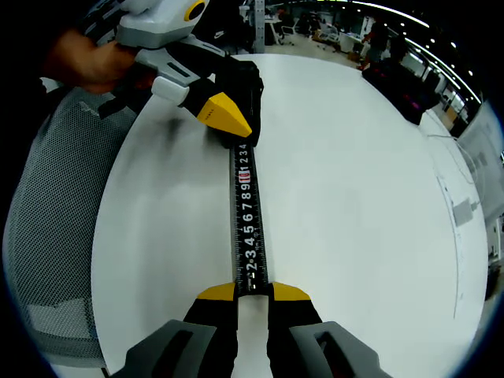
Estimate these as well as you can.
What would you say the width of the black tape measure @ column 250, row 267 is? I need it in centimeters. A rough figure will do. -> 2 cm
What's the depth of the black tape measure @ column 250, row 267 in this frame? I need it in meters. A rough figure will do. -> 0.11 m
